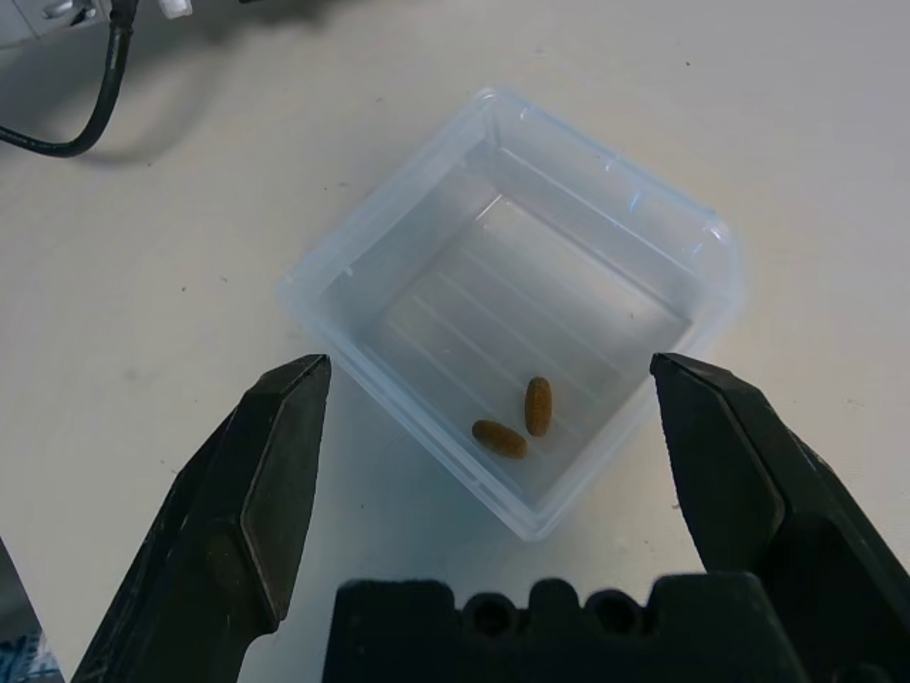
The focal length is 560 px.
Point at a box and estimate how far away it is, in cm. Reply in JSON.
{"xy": [519, 308], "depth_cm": 19.6}
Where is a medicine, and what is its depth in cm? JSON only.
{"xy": [539, 407], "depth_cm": 17.5}
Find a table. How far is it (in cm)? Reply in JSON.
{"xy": [171, 214], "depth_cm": 23.9}
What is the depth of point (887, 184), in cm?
19.3
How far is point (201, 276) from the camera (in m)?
0.22
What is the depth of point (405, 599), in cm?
6.2
